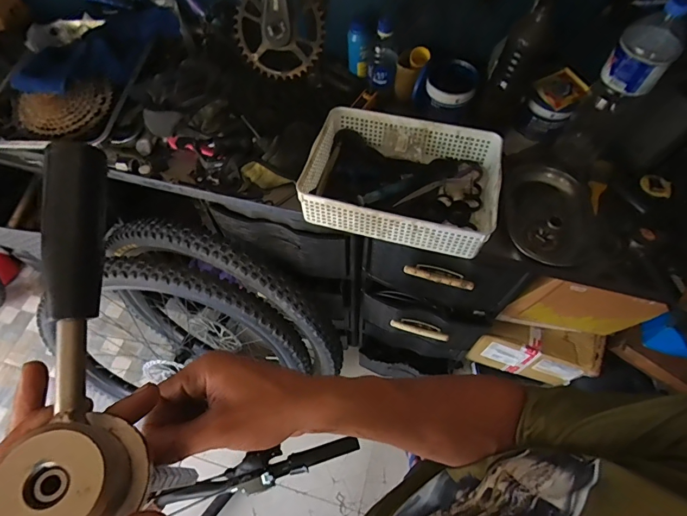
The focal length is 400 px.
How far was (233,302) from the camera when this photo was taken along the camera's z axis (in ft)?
2.958

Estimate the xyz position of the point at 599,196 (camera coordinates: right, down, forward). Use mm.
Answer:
(493, -118, 776)

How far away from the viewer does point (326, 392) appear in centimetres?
31.5

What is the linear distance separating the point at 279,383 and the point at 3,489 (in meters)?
0.165

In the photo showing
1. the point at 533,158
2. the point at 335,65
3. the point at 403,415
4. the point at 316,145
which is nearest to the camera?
the point at 403,415

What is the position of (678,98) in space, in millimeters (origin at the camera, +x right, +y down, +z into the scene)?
(558, -266, 671)

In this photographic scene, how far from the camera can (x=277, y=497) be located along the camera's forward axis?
4.150ft

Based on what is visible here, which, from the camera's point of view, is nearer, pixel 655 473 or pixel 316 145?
pixel 655 473

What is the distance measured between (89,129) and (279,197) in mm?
376

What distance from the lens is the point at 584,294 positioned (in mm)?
821

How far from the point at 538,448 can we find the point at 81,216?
36.0 centimetres

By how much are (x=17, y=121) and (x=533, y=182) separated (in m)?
1.016

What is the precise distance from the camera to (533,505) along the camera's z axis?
0.257 m

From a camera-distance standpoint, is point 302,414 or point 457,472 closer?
point 302,414

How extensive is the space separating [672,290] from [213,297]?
2.801 feet

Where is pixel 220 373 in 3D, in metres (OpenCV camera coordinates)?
(-0.091, 0.085, 0.296)

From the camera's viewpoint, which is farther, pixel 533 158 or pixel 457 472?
pixel 533 158

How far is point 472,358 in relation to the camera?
128.5cm

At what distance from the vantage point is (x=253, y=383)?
0.965 ft

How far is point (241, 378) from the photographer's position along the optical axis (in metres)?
0.294

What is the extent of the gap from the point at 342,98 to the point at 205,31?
314 millimetres

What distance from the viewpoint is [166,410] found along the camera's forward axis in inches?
12.00

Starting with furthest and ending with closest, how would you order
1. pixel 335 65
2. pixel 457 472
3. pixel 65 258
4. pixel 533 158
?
pixel 335 65
pixel 533 158
pixel 457 472
pixel 65 258
